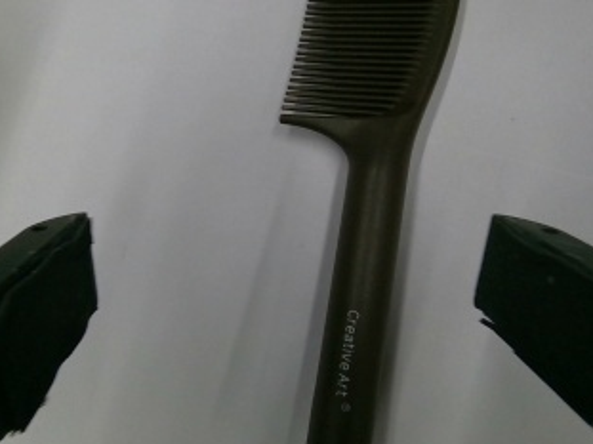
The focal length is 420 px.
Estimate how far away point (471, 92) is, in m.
0.142
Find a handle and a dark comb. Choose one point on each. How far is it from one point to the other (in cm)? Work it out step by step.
Handle: at (342, 412), depth ≈ 12.3 cm
Dark comb: at (374, 42), depth ≈ 14.6 cm
Difference in the image plane ≈ 12.2 cm
Depth difference = 14.6 − 12.3 = 2.3 cm
Straight-line distance = √(difference in the image plane² + depth difference²) = √(12.2² + 2.3²) = 12.4 cm
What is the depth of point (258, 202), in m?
0.151
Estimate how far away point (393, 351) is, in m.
0.138
